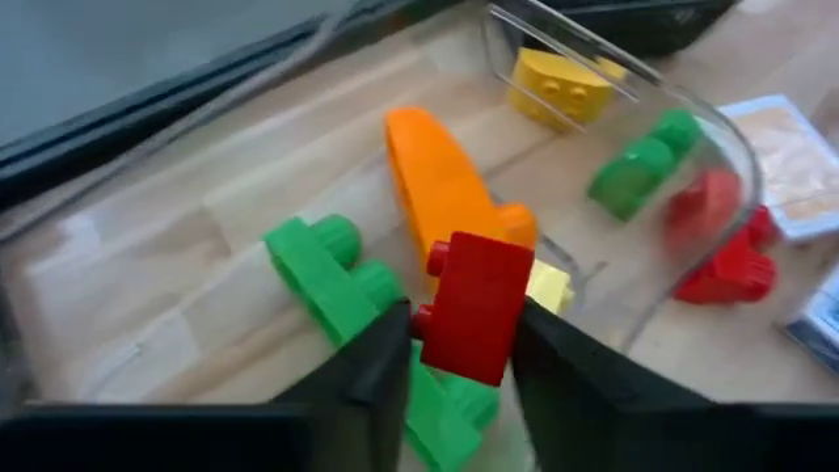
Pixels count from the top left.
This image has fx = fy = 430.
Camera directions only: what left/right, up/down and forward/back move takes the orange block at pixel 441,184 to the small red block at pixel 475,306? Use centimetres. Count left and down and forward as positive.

[-0.2, +4.2, -12.0]

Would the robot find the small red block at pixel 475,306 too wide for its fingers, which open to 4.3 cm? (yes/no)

no

